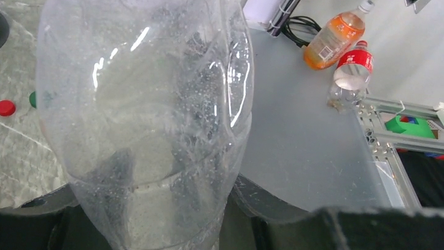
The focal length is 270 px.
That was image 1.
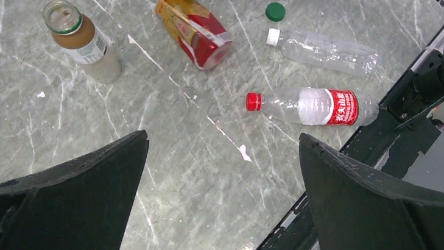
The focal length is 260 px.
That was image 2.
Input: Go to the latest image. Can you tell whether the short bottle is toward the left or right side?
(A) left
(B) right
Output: (B) right
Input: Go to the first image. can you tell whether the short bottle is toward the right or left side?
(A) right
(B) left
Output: (A) right
